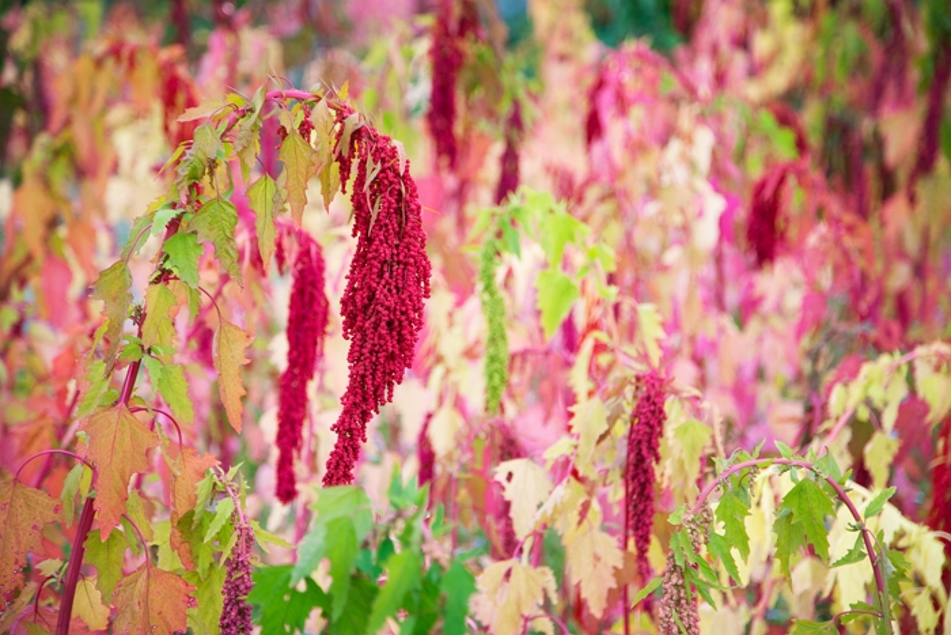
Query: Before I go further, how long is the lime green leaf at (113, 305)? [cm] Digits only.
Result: 8.4
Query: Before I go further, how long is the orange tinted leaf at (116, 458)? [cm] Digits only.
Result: 10.4
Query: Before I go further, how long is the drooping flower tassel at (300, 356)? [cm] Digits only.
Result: 23.7
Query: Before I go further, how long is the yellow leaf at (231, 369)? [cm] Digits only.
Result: 8.8
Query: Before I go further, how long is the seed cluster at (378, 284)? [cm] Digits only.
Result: 26.9
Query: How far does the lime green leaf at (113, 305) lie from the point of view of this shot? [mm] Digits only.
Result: 986
